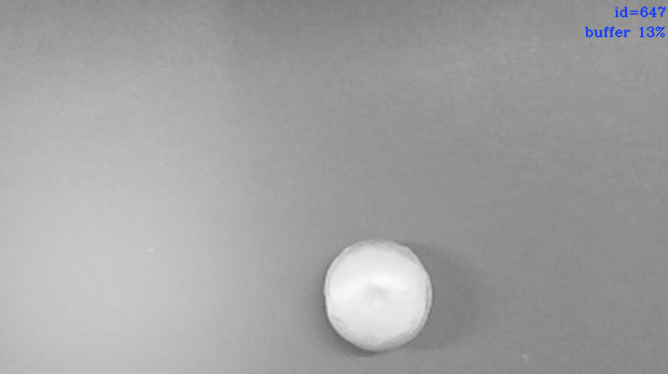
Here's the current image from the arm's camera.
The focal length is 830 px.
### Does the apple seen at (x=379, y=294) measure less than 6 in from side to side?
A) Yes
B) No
A)

